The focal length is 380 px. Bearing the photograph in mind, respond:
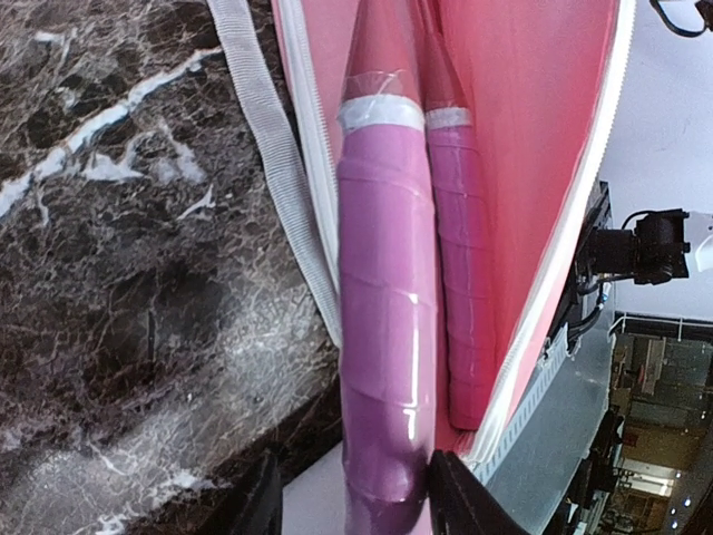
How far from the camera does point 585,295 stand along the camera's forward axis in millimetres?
453

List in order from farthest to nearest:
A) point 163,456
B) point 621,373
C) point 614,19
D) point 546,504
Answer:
point 621,373, point 546,504, point 163,456, point 614,19

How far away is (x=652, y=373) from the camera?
122.97 inches

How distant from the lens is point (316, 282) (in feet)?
0.550

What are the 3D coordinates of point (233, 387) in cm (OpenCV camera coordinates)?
(-4.5, 4.7, 14.3)

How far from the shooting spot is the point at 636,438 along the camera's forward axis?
3184mm

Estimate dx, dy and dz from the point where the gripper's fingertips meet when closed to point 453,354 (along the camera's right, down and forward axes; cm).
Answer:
(4.3, -1.8, 6.2)

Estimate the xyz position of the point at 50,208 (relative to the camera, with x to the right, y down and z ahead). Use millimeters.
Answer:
(-94, -19, 95)

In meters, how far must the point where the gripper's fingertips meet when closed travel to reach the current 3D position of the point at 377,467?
0.013

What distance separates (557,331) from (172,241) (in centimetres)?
41.1

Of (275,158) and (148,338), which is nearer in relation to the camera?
(148,338)

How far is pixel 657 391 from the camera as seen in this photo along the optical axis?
3038 mm

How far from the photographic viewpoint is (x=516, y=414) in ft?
1.059

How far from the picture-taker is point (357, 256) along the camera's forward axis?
0.089 metres

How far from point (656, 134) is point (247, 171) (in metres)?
0.680

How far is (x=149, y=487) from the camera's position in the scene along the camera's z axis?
0.118 m

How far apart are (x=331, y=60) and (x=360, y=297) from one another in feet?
0.395

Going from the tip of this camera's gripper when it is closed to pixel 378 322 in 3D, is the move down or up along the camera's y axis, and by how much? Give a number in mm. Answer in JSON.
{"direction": "up", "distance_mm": 42}

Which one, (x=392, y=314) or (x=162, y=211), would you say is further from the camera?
(x=162, y=211)

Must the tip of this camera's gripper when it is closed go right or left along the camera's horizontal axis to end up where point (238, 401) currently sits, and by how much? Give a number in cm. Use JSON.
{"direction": "left", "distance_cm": 4.6}

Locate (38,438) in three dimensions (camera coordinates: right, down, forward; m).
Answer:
(-0.105, 0.058, 0.092)

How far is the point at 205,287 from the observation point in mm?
134

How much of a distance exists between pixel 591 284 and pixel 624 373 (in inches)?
163.53

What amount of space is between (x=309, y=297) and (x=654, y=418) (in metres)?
4.743

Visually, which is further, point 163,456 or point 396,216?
point 163,456

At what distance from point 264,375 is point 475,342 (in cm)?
8.8

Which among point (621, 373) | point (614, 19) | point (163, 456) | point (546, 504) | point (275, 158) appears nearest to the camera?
point (614, 19)
